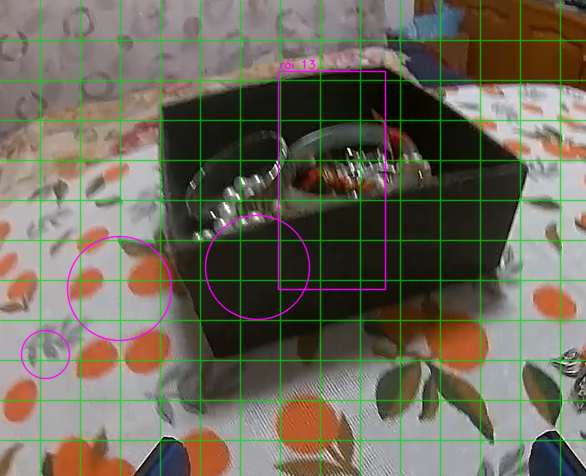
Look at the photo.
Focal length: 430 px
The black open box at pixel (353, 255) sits 14.6 centimetres from the camera.
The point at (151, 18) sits 170.7 centimetres from the camera.
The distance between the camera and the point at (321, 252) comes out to 14.0 centimetres.
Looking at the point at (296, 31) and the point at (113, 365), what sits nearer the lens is the point at (113, 365).
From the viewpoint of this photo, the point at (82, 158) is 99.3 centimetres away.
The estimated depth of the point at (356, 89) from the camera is 23.7 centimetres.
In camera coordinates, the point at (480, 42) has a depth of 164.5 centimetres.
